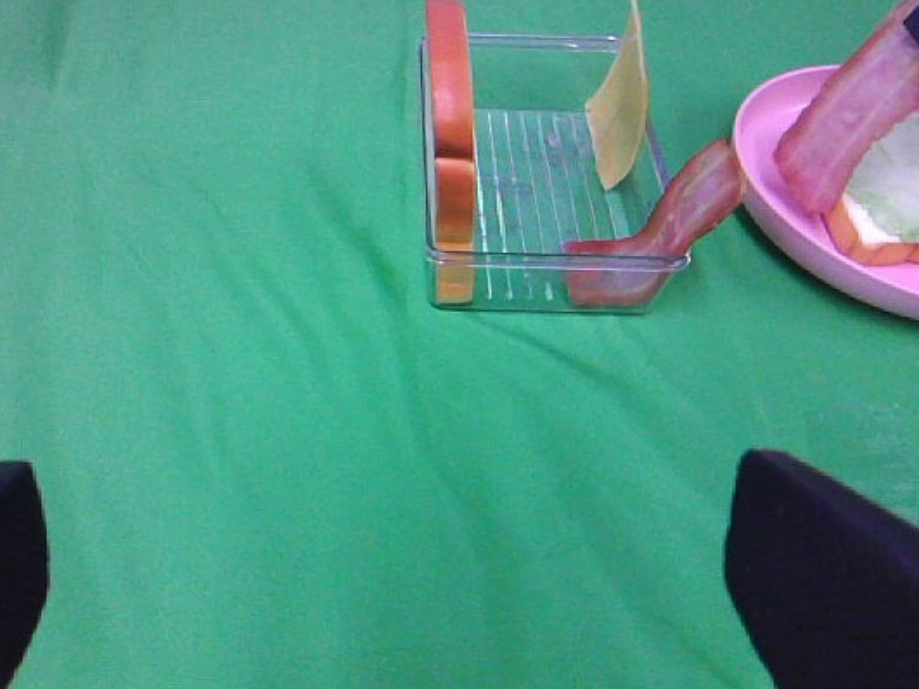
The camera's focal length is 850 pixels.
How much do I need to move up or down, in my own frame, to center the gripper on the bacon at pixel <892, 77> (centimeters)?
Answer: 1.9 centimeters up.
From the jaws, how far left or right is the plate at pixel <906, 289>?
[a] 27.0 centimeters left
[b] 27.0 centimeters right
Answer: b
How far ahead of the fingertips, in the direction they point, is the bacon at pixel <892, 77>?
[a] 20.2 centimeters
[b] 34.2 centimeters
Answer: b
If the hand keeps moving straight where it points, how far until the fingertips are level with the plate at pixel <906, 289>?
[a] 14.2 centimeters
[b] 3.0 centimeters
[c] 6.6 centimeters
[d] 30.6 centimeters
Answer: d
